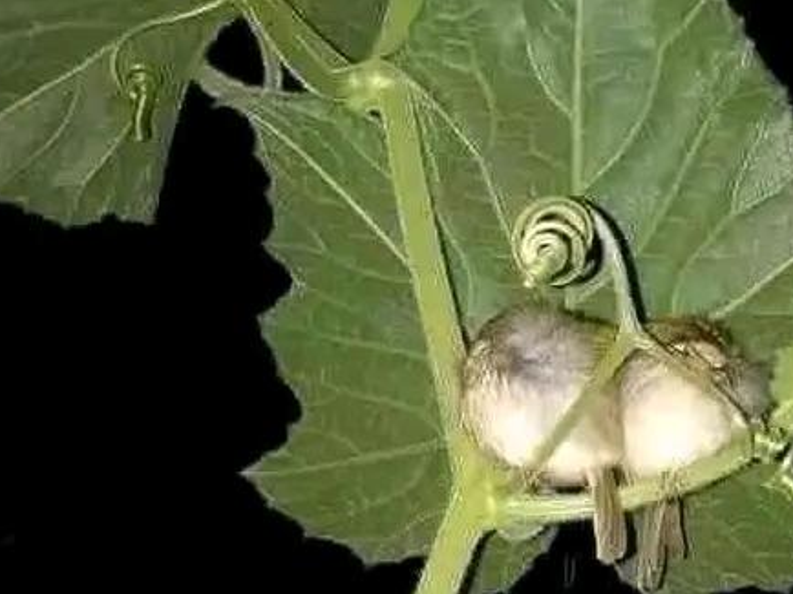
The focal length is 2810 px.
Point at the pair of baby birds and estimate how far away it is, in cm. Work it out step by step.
Location: (616, 419)
Edges: (466, 371), (722, 445)
Apparent size = sqrt((722 - 466)^2 + (445 - 371)^2) = 266 px
True size: about 7.6 cm
Depth = focal length * true size / apparent size = 2810 * 7.6 / 266 = 80.3 cm
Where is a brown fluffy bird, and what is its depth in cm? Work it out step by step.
Location: (682, 421)
Edges: (642, 589), (708, 322)
Apparent size = sqrt((708 - 642)^2 + (589 - 322)^2) = 275 px
True size: about 7.8 cm
Depth = focal length * true size / apparent size = 2810 * 7.8 / 275 = 79.7 cm
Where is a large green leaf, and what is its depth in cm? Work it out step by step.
Location: (611, 127)
Edges: (265, 488), (748, 44)
Apparent size = sqrt((748 - 265)^2 + (488 - 44)^2) = 656 px
True size: about 19.5 cm
Depth = focal length * true size / apparent size = 2810 * 19.5 / 656 = 83.5 cm
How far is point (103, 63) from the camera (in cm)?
94.8
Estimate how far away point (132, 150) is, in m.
0.97
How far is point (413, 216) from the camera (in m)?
0.85
